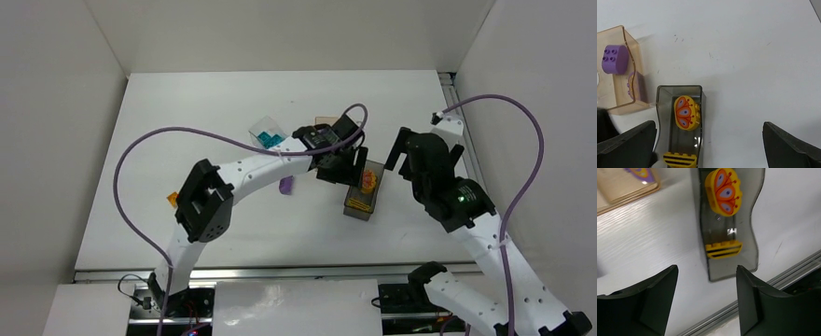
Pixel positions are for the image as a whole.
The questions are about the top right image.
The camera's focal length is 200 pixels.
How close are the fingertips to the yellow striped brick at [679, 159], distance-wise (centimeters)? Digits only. 22.1
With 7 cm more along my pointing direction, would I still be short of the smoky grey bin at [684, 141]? yes
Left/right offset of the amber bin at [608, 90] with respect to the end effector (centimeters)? 22.9 left
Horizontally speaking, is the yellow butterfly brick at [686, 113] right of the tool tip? no
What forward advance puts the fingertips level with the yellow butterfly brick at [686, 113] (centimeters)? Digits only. 13.1
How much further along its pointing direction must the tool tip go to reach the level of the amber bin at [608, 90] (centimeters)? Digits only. 21.0
